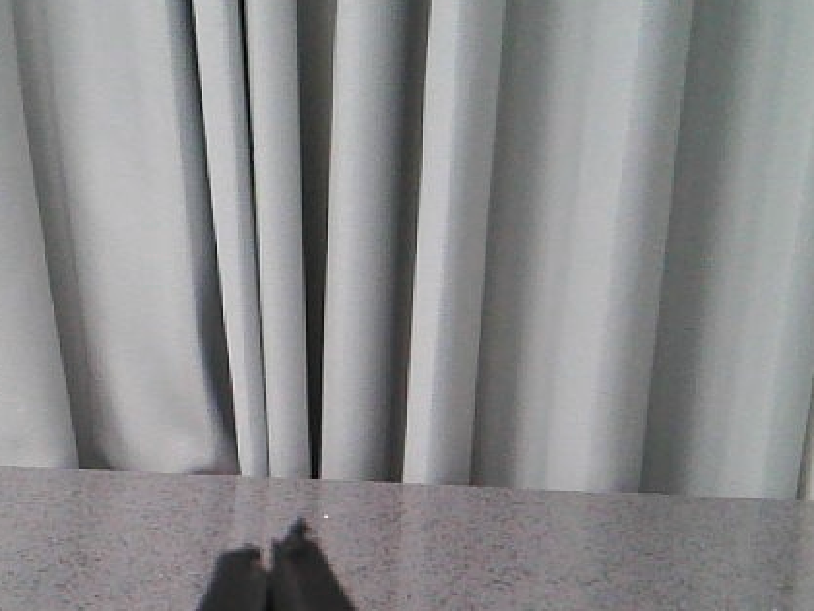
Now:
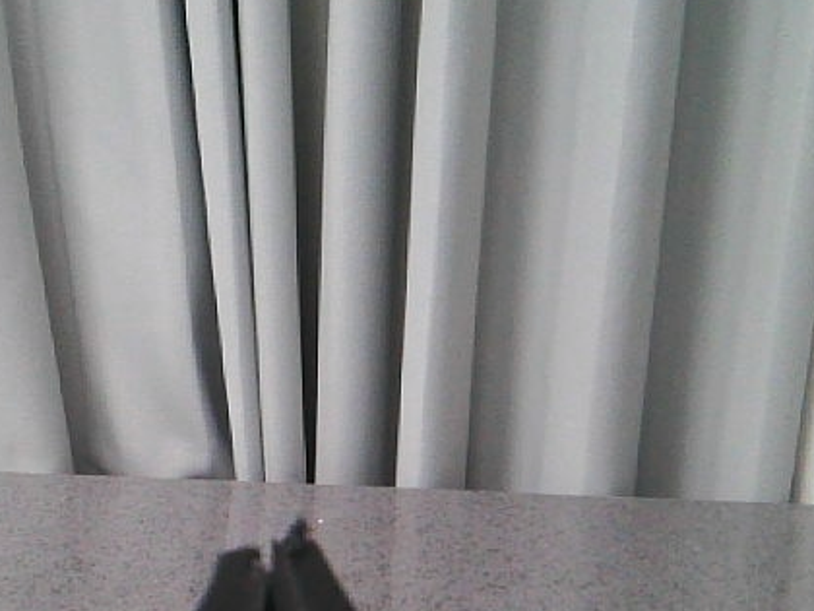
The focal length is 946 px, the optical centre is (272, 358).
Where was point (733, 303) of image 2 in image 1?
[741, 299]
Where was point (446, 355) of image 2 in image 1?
[452, 351]
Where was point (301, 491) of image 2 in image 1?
[306, 487]
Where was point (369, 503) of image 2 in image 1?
[374, 499]
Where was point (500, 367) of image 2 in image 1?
[506, 363]
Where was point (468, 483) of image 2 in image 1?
[473, 479]
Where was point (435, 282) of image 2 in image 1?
[441, 277]
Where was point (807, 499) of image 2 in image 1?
[813, 495]
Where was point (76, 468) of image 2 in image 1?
[81, 463]
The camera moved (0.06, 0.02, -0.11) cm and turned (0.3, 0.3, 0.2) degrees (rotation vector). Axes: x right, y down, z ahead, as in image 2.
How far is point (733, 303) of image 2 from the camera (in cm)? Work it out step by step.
In image 1: (741, 299)
Lens distortion: small
Corrected for the turn = (741, 299) rotated by (-0.3, -0.3, -0.2) degrees = (734, 302)
Disparity in x = 734 - 733 = 1 px, too small to triangulate
Depth by eye ≈ 63.3 cm
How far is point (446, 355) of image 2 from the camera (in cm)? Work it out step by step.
In image 1: (452, 351)
Lens distortion: small
Corrected for the turn = (452, 351) rotated by (-0.3, -0.3, -0.2) degrees = (447, 355)
Disparity in x = 447 - 446 = 1 px, too small to triangulate
Depth by eye ≈ 64.6 cm
